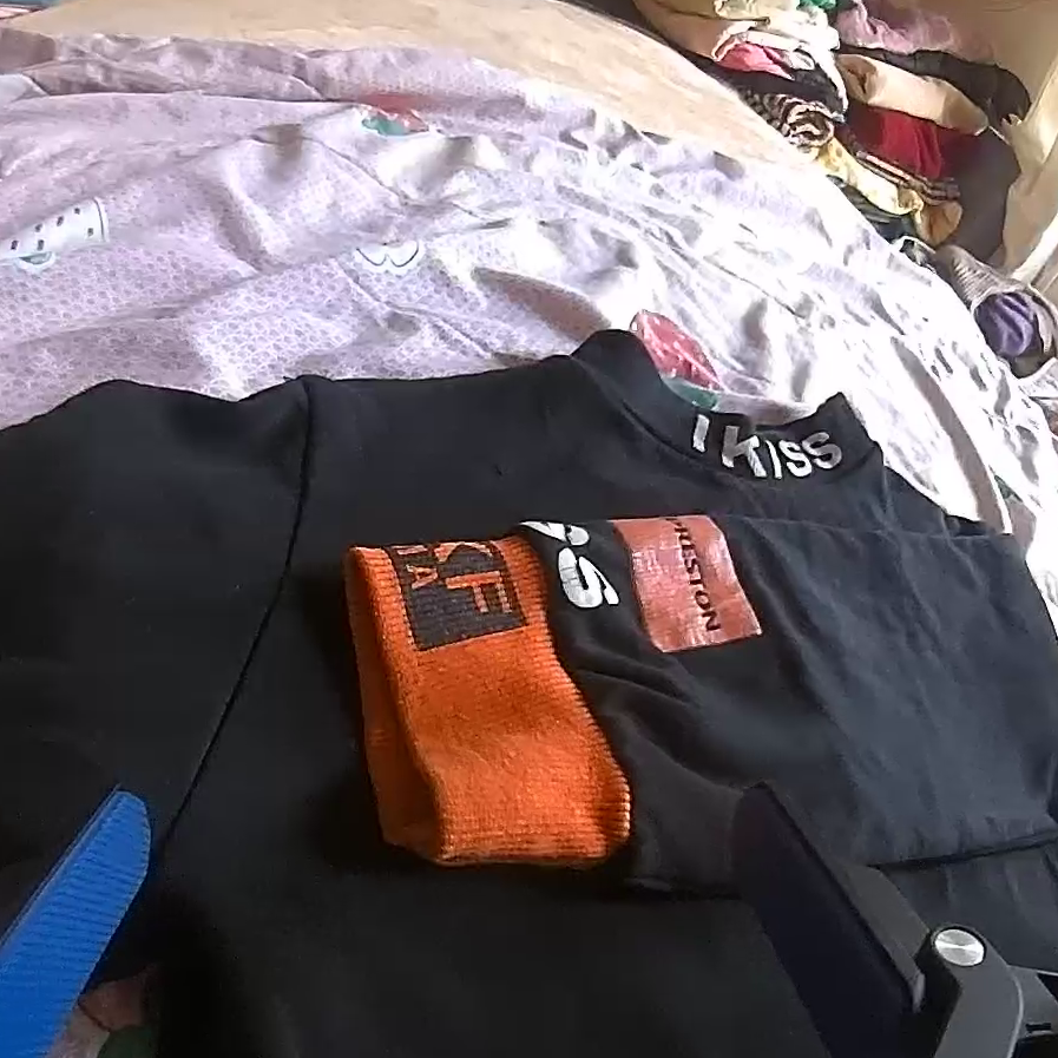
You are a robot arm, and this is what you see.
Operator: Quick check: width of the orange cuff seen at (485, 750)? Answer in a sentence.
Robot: To grasp the orange cuff seen at (485, 750), the gripper must open about 5cm.
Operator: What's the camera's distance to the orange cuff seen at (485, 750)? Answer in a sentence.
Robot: The camera is separated from the orange cuff seen at (485, 750) by 16cm.
